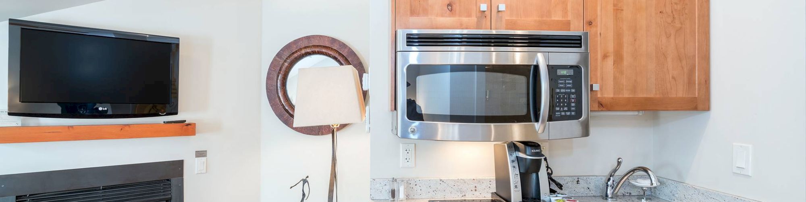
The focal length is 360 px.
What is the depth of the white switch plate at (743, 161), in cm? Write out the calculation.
Endpoints: (742, 143), (741, 174)
True span ≈ 12.1 cm
Apparent span = √((742 − 741)² + (174 − 143)²) = 31 px
Depth = focal length × true span ÷ apparent span = 360 × 12.1 ÷ 31 = 140.5 cm
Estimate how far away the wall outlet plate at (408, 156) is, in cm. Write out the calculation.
Endpoints: (407, 143), (407, 167)
True span ≈ 11.3 cm
Apparent span = 167 − 143 = 24 px
Depth = focal length × true span ÷ apparent span = 360 × 11.3 ÷ 24 = 169.5 cm
